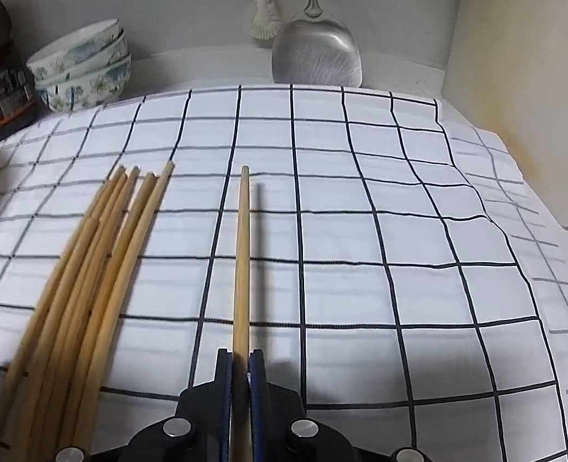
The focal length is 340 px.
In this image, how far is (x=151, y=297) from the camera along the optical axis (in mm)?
156

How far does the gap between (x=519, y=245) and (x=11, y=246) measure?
0.35 m

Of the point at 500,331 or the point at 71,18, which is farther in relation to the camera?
the point at 71,18

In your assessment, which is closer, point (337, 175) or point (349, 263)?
point (349, 263)

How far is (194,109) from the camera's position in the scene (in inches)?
11.21

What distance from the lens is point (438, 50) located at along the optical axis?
0.39m

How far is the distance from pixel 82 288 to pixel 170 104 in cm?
20.1

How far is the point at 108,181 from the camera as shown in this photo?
22.4cm

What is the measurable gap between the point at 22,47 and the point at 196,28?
0.26 m

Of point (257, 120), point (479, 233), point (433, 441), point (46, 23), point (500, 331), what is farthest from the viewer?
point (46, 23)

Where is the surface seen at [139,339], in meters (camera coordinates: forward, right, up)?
(0.139, -0.065, -0.049)

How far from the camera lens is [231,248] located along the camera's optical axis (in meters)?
0.18

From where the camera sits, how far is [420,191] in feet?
0.75

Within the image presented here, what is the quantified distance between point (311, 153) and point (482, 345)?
0.18 metres

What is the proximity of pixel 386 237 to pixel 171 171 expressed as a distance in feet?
0.51

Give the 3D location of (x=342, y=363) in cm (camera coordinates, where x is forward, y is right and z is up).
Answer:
(13.7, 2.6, -5.6)

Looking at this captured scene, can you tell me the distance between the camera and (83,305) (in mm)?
145

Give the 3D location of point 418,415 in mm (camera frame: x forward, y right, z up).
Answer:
(119, 60, -74)

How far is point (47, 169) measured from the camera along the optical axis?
9.63 inches

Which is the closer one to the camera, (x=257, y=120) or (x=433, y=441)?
(x=433, y=441)

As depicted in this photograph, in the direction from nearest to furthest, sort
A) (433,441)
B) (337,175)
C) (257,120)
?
1. (433,441)
2. (337,175)
3. (257,120)

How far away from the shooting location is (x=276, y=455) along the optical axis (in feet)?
0.21

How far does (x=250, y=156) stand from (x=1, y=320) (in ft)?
0.67
